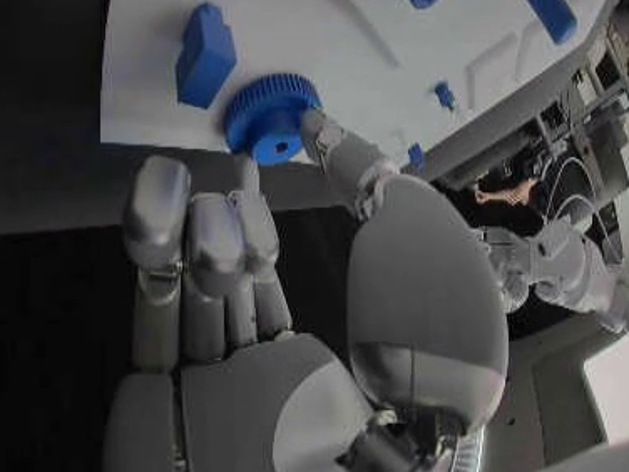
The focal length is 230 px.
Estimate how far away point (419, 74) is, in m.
0.142
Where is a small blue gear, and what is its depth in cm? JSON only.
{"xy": [263, 119], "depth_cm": 11.9}
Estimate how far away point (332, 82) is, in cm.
13.0
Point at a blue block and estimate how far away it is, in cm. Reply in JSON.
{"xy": [208, 57], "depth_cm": 5.9}
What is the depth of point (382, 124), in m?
0.198
